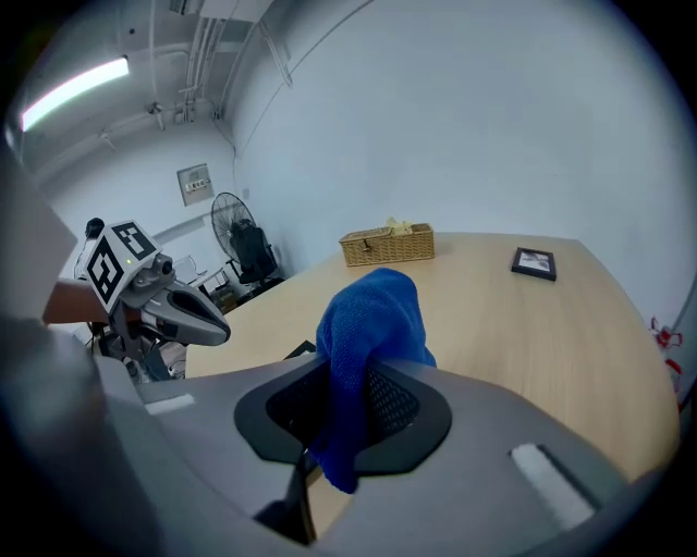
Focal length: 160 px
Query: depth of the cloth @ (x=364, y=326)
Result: around 9.6cm
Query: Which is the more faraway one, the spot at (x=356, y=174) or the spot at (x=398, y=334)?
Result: the spot at (x=356, y=174)
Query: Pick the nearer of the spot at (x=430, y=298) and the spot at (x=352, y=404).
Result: the spot at (x=352, y=404)
